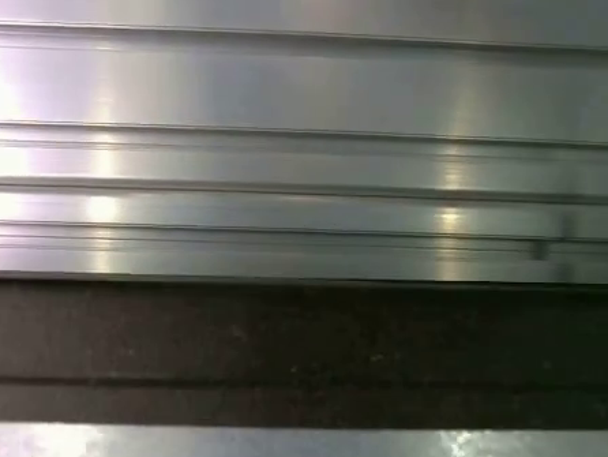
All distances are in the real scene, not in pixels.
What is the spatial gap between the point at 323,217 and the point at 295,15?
83mm

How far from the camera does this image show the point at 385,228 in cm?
22.8

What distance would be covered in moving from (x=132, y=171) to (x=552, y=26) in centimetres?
18.5

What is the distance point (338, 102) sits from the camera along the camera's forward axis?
0.23 m

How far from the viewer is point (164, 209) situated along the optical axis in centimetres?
22.1

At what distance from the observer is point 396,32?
0.23 meters

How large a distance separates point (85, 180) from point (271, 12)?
10.3 cm

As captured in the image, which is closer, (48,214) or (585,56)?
(48,214)

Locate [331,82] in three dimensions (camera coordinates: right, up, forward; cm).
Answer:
(1.1, 6.0, 22.8)

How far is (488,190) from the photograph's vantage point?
23.3cm

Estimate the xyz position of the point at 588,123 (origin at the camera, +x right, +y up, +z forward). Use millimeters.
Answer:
(118, 43, 237)

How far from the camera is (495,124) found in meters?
0.23

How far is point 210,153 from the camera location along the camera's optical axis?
22.5cm

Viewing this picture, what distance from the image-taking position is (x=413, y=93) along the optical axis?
9.09 inches

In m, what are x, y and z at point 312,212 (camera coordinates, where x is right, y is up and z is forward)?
(0.003, 0.007, 0.227)

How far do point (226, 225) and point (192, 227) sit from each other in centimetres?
1.4

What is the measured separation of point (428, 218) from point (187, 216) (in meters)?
0.10

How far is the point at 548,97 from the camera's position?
0.24 metres
